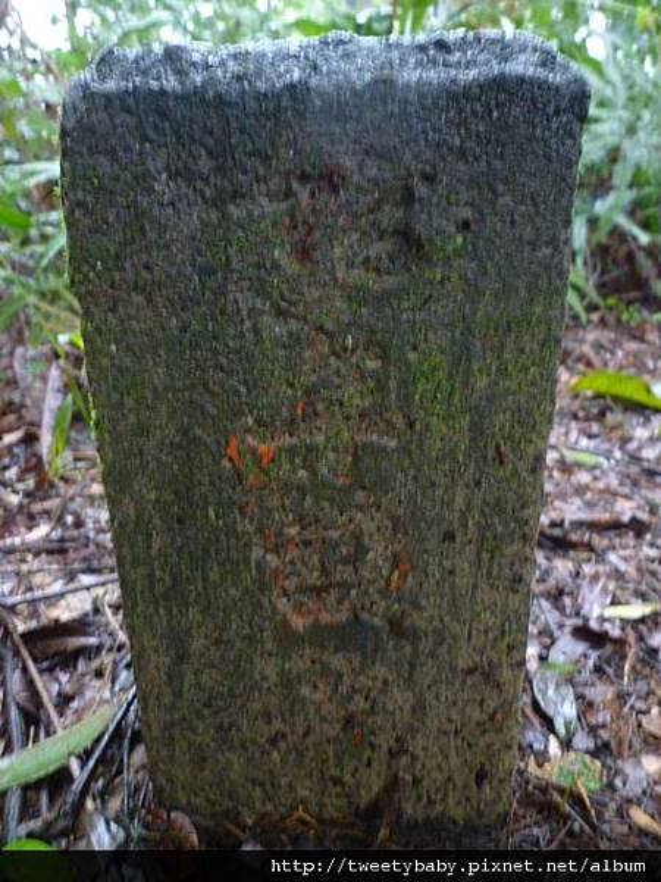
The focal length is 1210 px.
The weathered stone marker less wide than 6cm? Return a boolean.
false
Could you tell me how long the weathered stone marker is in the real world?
22.9cm
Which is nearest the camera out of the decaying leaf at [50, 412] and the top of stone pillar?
the top of stone pillar
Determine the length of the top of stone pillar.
13.8cm
